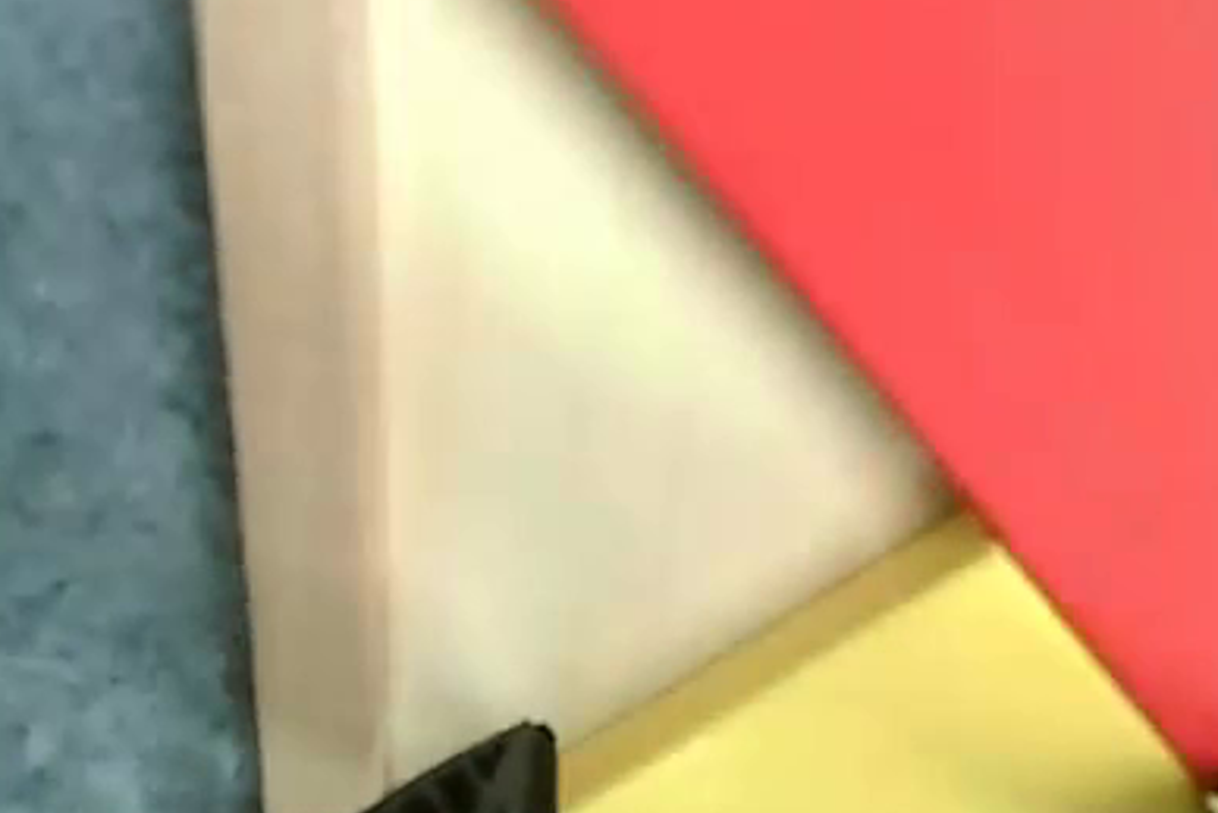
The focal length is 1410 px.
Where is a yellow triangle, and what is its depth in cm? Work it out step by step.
Location: (905, 798)
Endpoints: (620, 722), (1187, 786)
Size in pixels = √((1187 - 620)² + (786 - 722)²) = 571 px
True size ≈ 4.8 cm
Depth = focal length × true size / size in pixels = 1410 × 4.8 / 571 = 11.9 cm
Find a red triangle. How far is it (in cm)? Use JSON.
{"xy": [1106, 164], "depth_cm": 9.5}
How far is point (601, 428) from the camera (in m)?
0.112
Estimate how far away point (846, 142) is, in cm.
9.5
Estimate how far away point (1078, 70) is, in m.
0.092
